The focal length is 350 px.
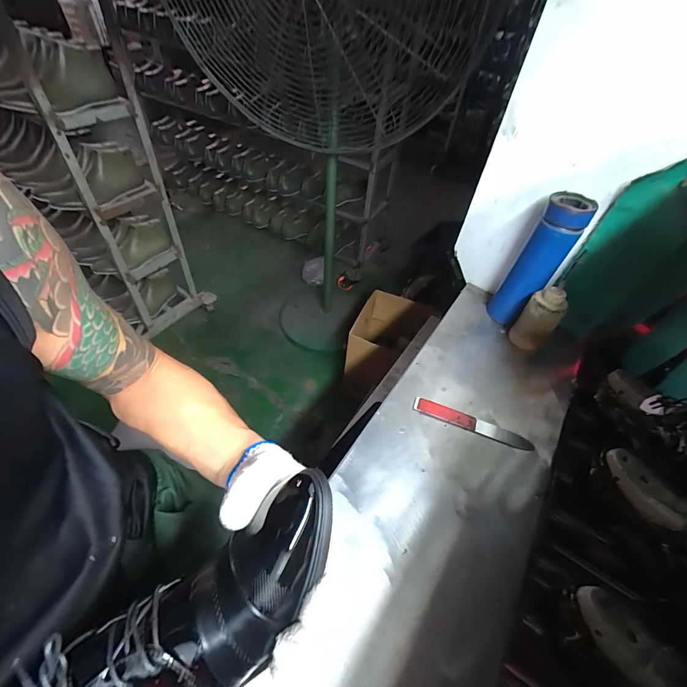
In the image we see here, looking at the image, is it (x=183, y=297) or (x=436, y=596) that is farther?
(x=183, y=297)

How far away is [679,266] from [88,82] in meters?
1.33

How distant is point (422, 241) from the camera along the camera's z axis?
1.47 metres

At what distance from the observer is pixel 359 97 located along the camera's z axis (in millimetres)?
862

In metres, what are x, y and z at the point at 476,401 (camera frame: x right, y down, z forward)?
(0.198, 0.086, 0.513)

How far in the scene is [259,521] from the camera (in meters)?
0.25

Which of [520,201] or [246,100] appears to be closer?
[520,201]

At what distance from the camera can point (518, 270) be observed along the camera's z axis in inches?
23.28

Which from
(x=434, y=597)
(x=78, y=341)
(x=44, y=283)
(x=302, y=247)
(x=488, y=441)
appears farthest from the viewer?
(x=302, y=247)

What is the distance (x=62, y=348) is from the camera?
27.5 centimetres

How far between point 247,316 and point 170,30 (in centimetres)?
127.8

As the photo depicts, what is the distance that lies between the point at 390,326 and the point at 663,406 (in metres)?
0.90

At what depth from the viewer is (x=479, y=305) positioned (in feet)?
2.19

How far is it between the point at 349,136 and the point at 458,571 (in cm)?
105.7

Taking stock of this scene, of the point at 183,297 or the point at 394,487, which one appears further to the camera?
the point at 183,297

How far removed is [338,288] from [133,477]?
1421 millimetres

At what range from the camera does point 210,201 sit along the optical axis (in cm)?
197.7

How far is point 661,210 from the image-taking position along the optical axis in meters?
0.48

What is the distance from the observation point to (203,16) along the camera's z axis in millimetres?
1339

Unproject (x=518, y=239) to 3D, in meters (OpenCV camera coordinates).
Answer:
(0.305, -0.182, 0.604)

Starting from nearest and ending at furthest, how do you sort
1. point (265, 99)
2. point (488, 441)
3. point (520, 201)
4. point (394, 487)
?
1. point (394, 487)
2. point (488, 441)
3. point (520, 201)
4. point (265, 99)

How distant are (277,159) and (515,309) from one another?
1.59 meters

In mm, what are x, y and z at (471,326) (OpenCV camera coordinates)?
(230, -31, 623)
